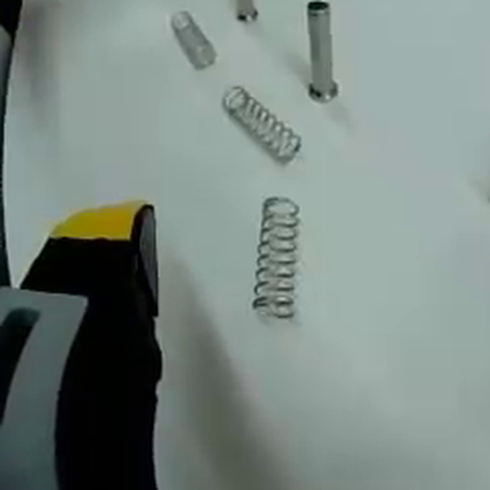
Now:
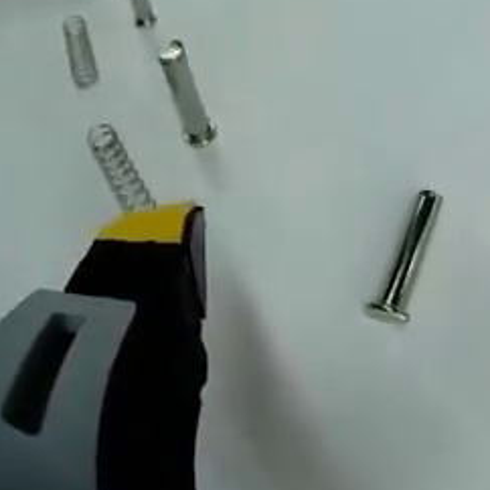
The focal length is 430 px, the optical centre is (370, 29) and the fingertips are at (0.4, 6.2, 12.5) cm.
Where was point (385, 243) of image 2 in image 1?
out of view
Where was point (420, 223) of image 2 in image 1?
out of view
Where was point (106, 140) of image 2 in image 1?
[240, 101]
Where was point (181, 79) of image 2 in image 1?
[321, 37]
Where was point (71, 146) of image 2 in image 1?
[197, 115]
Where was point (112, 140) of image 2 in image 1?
[246, 100]
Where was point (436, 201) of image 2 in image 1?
out of view
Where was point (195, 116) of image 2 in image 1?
[326, 74]
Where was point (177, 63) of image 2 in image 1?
[325, 17]
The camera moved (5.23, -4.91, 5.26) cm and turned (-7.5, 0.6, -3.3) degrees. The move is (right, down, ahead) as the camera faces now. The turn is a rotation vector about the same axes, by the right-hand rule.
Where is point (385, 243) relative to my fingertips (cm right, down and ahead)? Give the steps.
In image 1: out of view, so can't triangulate
Depth ≈ 16.1 cm
Right of the camera ≈ 0.6 cm
Down from the camera ≈ 8.8 cm
From the fingertips = (right, down, depth) - fingertips = (0.6, 8.8, 16.1) - (0.4, 6.2, 12.5) = (0.2, 2.6, 3.6) cm
Between the fingers? no
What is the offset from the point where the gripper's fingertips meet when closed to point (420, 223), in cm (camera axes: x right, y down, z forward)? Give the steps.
In image 1: out of view, so can't triangulate
Depth ≈ 16.5 cm
Right of the camera ≈ 2.1 cm
Down from the camera ≈ 8.1 cm
From the fingertips = (right, down, depth) - fingertips = (2.1, 8.1, 16.5) - (0.4, 6.2, 12.5) = (1.7, 1.9, 4.0) cm
Between the fingers? no
